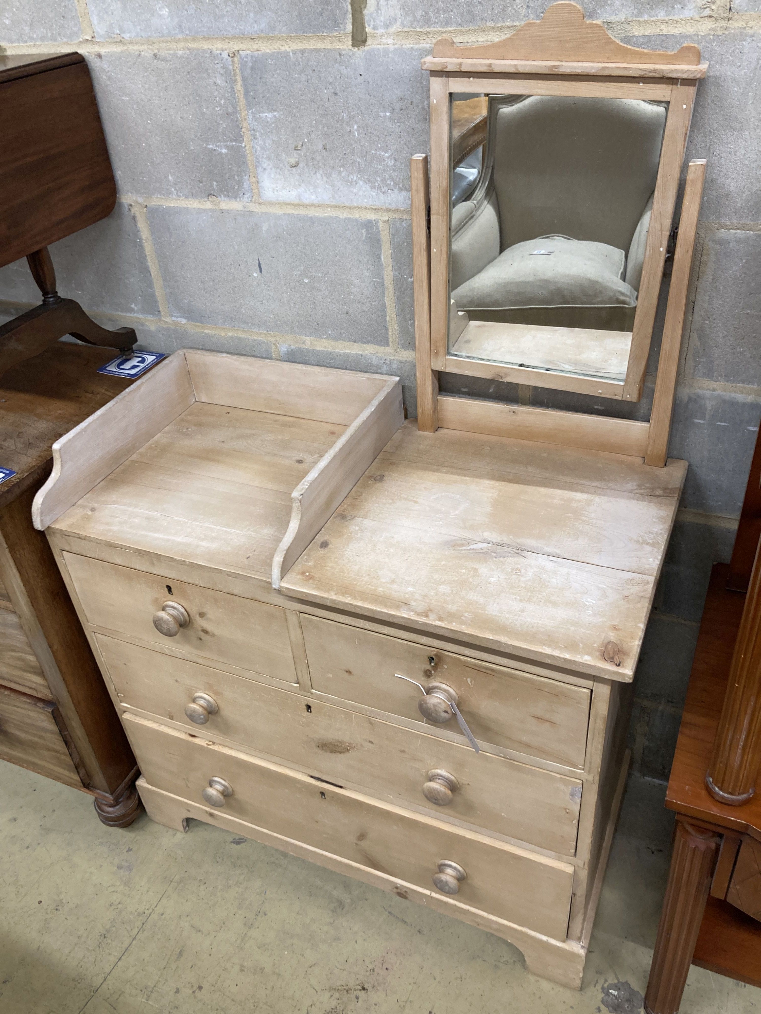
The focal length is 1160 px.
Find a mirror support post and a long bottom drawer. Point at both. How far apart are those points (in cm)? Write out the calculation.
Mirror support post: pixel (675, 317), depth: about 175.4 cm
Long bottom drawer: pixel (361, 828), depth: about 203.4 cm
Offset in the image plane: about 97.3 cm
Depth offset = 203.4 - 175.4 = 28.0 cm
Straight-line distance = sqrt(offset in the image plane^2 + depth offset^2) = sqrt(97.3^2 + 28.0^2) = 101.2 cm
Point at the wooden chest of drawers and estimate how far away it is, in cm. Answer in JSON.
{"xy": [364, 631], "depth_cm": 173.9}
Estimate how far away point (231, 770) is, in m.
2.112
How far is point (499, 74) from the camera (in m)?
1.687
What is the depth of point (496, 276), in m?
1.836
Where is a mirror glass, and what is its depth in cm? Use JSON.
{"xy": [549, 228], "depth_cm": 176.1}
